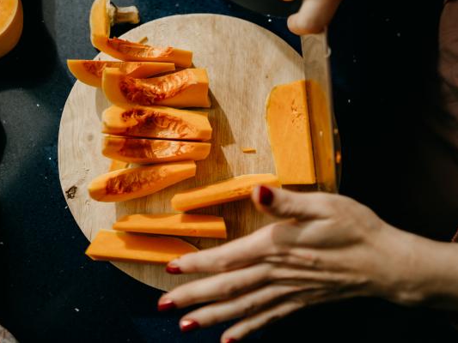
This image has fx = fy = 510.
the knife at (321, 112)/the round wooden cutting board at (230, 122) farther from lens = the round wooden cutting board
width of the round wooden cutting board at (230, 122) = 255 millimeters
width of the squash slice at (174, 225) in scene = 18 millimeters
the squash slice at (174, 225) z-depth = 450 millimeters
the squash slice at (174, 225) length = 97 millimeters
